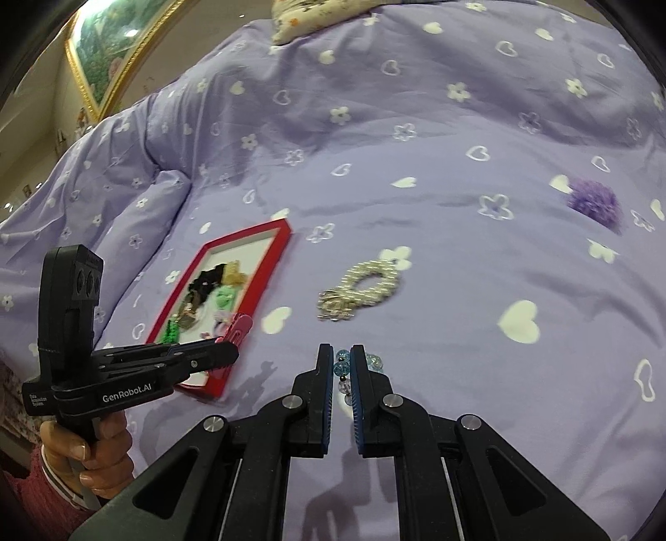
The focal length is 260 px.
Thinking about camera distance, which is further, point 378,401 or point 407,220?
point 407,220

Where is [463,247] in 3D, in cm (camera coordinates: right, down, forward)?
(13.0, -3.9, 24.3)

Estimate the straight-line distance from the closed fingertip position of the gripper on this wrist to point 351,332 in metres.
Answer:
0.104

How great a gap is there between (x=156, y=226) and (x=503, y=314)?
0.870 m

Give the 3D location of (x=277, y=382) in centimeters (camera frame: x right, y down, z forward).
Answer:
(-5.6, 9.1, 22.2)

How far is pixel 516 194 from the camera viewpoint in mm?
251

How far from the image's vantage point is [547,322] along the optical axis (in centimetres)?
15.5

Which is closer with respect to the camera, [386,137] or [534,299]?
[534,299]

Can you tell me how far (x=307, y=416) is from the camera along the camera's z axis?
0.238ft

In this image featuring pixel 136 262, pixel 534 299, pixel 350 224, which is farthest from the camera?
pixel 136 262

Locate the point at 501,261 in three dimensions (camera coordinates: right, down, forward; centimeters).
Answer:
(15.8, -2.3, 21.0)

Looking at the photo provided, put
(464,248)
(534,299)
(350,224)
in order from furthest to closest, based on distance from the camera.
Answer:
(350,224) → (464,248) → (534,299)

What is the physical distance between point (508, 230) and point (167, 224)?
87.9 centimetres

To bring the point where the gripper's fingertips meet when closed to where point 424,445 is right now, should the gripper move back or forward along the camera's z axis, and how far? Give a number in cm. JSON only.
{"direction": "back", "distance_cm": 7.6}

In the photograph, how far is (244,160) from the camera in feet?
1.837

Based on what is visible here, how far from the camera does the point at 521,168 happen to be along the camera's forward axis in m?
0.277

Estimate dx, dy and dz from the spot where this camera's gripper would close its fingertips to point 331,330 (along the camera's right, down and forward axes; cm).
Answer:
(-0.7, 0.7, 11.4)

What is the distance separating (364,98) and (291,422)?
1.812 ft

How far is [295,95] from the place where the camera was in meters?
0.441

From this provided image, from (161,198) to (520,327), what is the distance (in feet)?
3.023

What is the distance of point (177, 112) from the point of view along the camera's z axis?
536 mm

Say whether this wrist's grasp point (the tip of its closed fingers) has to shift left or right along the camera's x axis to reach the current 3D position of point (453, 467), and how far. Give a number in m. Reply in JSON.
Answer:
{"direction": "right", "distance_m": 0.032}

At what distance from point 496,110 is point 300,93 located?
0.400 m

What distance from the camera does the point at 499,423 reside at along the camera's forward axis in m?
0.127

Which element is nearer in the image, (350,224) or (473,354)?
(473,354)

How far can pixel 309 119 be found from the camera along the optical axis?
46.4cm

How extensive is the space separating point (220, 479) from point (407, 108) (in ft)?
1.806
